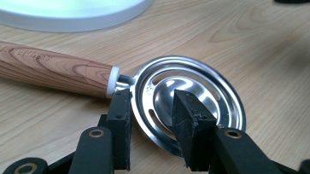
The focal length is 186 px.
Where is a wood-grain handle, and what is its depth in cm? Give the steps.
Location: (34, 64)
Opposite edges: (29, 82), (37, 49)
Apparent span = √((37 − 29)² + (82 − 49)²) = 34 px
Physical span ≈ 1.9 cm
Depth = focal length × physical span / apparent span = 186 × 1.9 / 34 = 10.4 cm
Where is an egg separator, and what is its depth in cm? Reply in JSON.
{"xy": [164, 97], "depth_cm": 10.3}
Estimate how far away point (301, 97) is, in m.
0.157
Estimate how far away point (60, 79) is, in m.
0.100
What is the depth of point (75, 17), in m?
0.131
